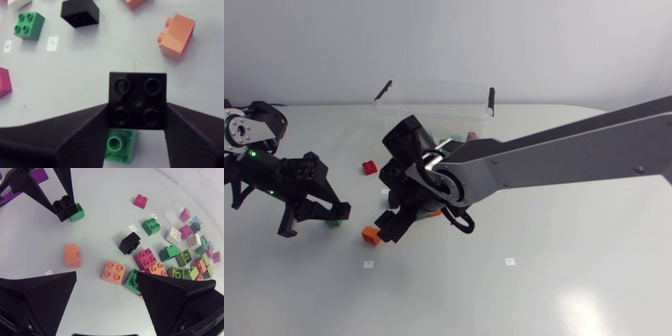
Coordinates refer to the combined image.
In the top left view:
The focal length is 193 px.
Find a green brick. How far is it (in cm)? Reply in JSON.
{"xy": [119, 147], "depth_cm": 15.2}
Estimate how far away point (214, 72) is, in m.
0.171
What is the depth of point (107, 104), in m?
0.102
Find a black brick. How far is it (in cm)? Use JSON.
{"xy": [137, 91], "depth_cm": 10.8}
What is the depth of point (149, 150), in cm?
16.4
